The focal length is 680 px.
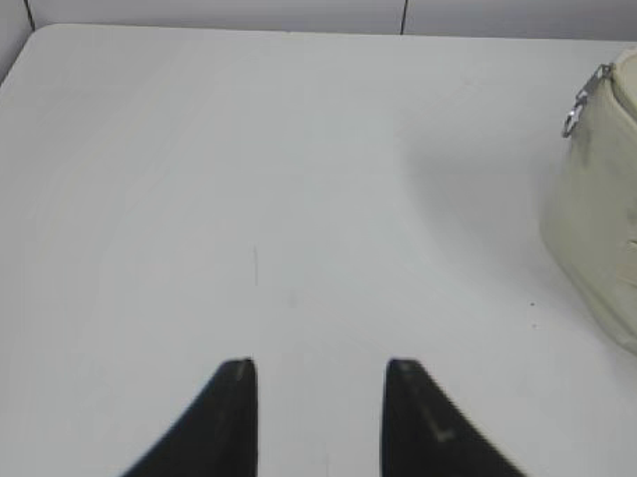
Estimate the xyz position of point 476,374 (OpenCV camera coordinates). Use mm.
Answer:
(97, 83, 428)

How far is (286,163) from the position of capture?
561 millimetres

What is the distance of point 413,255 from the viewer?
1.626 ft

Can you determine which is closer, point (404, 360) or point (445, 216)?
point (404, 360)

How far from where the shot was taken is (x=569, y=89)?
0.648 metres

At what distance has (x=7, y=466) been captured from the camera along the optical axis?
377 mm

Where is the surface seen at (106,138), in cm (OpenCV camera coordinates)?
(-18.0, -8.5, 57.7)

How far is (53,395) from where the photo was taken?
16.03 inches

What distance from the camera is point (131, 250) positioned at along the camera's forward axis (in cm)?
48.8

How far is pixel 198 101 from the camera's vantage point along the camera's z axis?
61.9 cm

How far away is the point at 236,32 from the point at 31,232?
32.0cm

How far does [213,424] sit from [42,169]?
0.507 meters

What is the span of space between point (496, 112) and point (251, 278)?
0.953 feet

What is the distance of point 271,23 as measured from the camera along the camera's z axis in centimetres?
73.1

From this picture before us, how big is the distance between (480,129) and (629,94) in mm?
209

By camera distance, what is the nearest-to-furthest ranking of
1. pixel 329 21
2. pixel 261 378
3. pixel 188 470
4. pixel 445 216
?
pixel 188 470
pixel 261 378
pixel 445 216
pixel 329 21

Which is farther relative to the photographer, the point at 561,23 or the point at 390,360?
the point at 561,23

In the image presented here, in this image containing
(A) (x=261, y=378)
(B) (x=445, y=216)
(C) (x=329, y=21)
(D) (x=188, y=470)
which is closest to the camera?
(D) (x=188, y=470)

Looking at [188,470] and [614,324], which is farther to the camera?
[614,324]

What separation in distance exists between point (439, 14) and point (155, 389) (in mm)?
519

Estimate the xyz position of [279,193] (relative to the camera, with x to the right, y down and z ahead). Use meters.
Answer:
(-0.031, -0.036, 0.537)

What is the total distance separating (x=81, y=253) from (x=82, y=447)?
0.493ft

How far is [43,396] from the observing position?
40.6 cm
